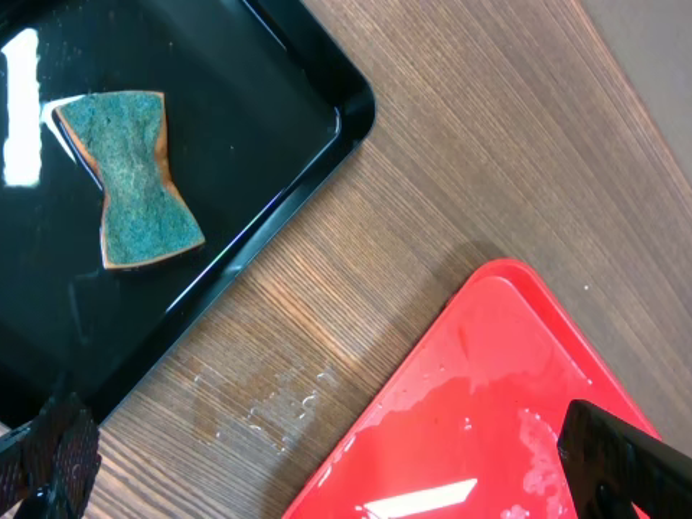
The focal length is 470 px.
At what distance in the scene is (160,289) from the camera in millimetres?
276

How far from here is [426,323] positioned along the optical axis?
0.361 metres

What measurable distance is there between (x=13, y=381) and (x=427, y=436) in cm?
27.8

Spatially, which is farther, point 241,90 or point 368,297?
point 368,297

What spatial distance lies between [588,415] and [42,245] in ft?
0.885

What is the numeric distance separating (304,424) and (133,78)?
24.5cm

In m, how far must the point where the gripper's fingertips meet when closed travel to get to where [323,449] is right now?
0.253

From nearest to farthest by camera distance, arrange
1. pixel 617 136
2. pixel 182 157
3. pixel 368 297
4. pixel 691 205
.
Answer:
pixel 182 157, pixel 368 297, pixel 617 136, pixel 691 205

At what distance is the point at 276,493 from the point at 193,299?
146 millimetres

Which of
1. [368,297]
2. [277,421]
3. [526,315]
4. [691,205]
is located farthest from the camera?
[691,205]

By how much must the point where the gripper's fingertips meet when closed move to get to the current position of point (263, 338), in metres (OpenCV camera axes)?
(-0.050, 0.018, 0.212)

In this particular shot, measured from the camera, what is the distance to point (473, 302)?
1.235 ft

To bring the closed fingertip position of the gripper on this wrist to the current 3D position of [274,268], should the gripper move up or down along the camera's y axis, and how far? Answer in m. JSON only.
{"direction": "up", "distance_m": 0.028}

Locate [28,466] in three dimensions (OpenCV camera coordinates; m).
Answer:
(-0.051, 0.033, 0.073)

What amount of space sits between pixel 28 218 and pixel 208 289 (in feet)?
0.341

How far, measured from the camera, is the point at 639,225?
1.518 ft

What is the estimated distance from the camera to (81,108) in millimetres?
229

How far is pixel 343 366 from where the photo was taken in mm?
332

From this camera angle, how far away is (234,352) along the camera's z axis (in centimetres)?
29.9

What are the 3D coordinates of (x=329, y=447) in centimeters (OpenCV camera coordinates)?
(-1.2, 13.3, 32.9)

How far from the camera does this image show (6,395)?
23.2 centimetres

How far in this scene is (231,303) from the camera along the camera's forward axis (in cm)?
29.8

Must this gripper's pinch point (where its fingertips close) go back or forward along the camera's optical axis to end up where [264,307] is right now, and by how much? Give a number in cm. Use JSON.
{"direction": "forward", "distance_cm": 21.2}

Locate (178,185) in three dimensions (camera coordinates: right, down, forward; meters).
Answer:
(-0.102, -0.045, 0.279)

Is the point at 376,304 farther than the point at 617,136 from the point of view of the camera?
No

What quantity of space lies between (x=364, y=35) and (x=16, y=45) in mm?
215
